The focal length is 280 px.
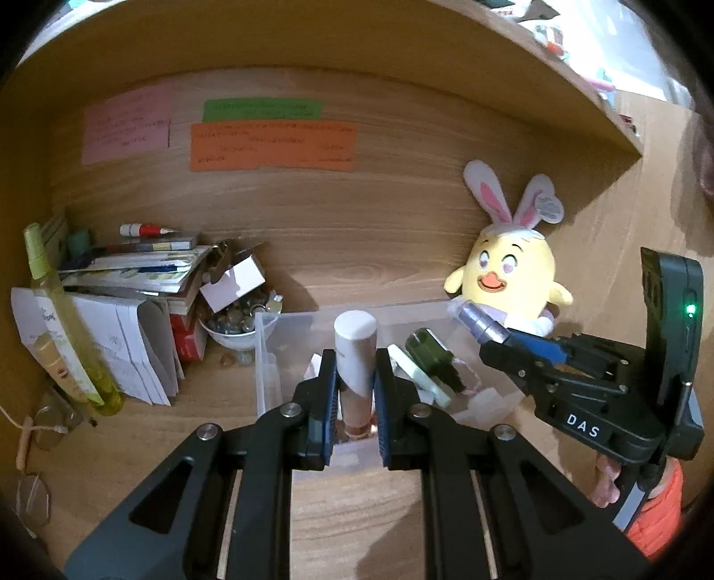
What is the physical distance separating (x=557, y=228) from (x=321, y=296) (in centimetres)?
40.1

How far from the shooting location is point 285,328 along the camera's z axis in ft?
0.956

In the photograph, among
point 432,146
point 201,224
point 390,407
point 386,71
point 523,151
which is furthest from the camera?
point 523,151

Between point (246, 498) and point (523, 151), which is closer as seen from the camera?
point (246, 498)

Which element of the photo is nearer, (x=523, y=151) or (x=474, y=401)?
(x=474, y=401)

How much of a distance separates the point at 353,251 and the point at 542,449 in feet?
1.214

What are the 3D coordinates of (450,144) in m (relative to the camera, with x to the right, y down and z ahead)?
(0.135, -0.209, 0.342)

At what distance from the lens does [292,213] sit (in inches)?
13.37

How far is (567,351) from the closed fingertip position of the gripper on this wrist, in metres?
0.157

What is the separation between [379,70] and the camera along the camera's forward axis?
0.769ft

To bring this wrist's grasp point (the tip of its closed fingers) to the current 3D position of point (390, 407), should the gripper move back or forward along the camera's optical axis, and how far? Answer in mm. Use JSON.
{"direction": "back", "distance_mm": 50}

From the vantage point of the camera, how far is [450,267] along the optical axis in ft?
1.508

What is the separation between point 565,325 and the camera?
1.142 feet

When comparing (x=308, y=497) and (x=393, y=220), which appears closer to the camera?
(x=308, y=497)

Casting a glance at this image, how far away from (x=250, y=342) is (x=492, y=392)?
0.278m

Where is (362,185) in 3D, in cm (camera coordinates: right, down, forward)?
(0.7, -13.6, 34.6)

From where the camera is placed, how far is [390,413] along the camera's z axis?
0.077 meters

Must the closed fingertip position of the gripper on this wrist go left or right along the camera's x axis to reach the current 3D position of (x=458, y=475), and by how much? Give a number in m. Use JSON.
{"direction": "right", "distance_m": 0.024}

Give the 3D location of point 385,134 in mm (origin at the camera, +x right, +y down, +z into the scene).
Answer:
(37, -201, 315)

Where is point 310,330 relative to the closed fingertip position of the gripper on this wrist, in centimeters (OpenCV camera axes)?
(-5.1, 1.3, 17.2)

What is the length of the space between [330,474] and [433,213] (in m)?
0.366

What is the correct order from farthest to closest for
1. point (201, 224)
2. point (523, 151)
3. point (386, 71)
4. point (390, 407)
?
1. point (523, 151)
2. point (201, 224)
3. point (386, 71)
4. point (390, 407)

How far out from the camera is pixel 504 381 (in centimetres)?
26.8

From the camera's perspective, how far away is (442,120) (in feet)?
1.051

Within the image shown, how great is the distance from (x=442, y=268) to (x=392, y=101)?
283 mm

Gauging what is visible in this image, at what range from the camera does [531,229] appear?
0.360 metres

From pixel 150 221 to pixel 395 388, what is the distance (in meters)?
0.362
